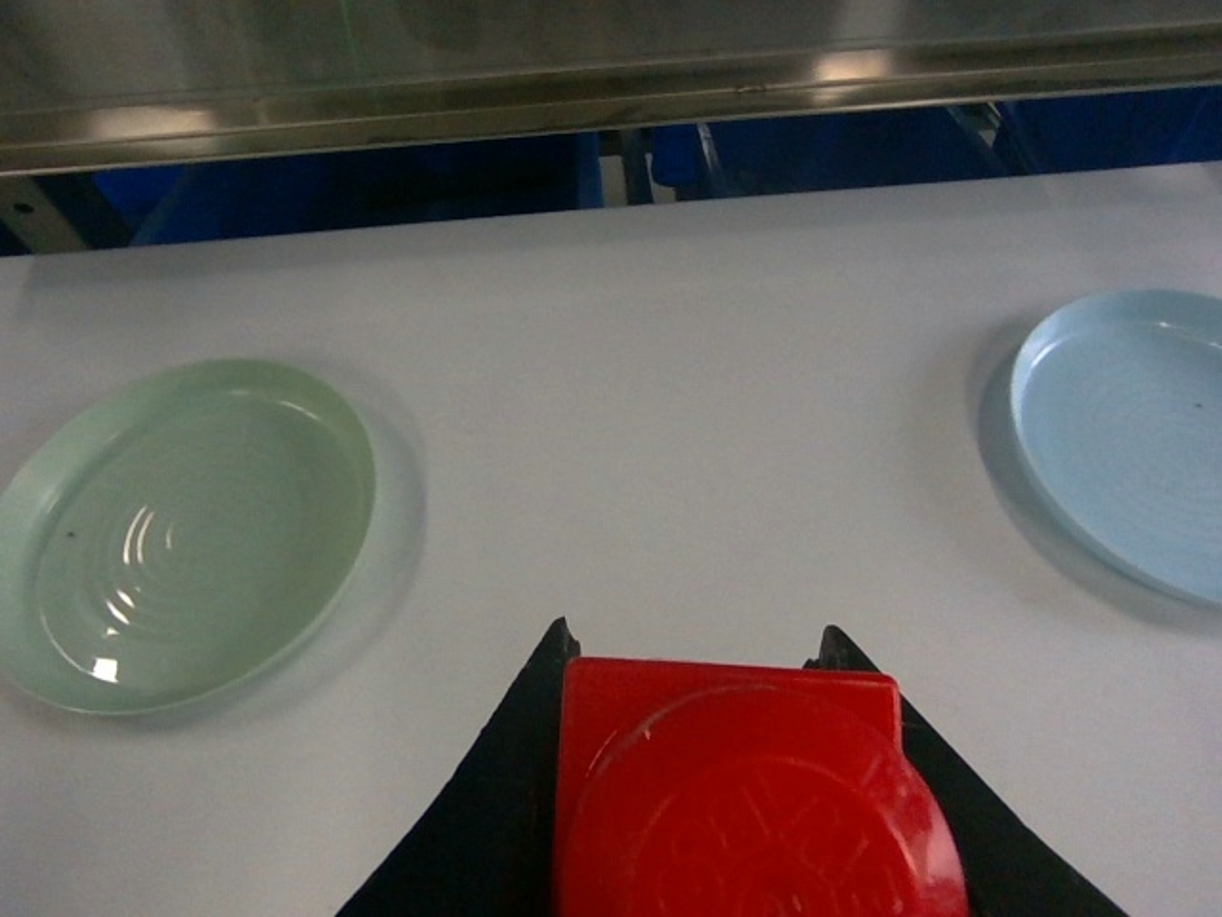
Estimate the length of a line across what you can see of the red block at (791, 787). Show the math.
True size ≈ 3.1 cm
Edges: (556, 787), (928, 787)
Size in the image = 928 − 556 = 372 px
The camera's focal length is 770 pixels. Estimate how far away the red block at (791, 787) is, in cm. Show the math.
Distance from the camera = focal length × true size / size in the image = 770 × 3.1 / 372 = 6.4 cm
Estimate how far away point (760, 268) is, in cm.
45.1
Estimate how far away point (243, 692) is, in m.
0.323
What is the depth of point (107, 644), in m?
0.334
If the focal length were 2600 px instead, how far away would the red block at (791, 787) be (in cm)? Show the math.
Distance from the camera = focal length × true size / size in the image = 2600 × 3.1 / 372 = 21.7 cm
